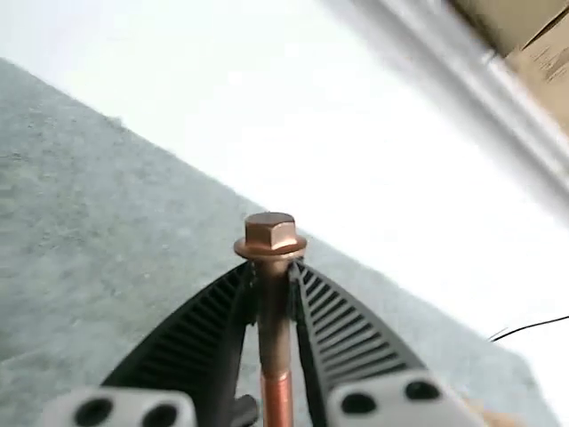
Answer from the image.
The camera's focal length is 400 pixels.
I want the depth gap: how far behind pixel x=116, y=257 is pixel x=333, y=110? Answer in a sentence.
The offset in depth of pixel x=333, y=110 relative to pixel x=116, y=257 is 14.3 centimeters.

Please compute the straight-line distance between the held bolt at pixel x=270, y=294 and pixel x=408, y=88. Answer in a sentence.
The Euclidean distance from the held bolt at pixel x=270, y=294 to pixel x=408, y=88 measures 36.4 centimeters.

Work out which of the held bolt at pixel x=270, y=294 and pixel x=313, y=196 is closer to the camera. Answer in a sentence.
In this photo, of the held bolt at pixel x=270, y=294 and pixel x=313, y=196, the one closer to the camera is the held bolt at pixel x=270, y=294.

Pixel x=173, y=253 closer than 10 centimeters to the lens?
no

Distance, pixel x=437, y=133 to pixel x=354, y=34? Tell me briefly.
Going straight from pixel x=437, y=133 to pixel x=354, y=34 covers 15.2 centimeters.

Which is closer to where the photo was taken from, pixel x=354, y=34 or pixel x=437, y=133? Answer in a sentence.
Looking at pixel x=354, y=34 and pixel x=437, y=133, what sits nearer the lens is pixel x=354, y=34.

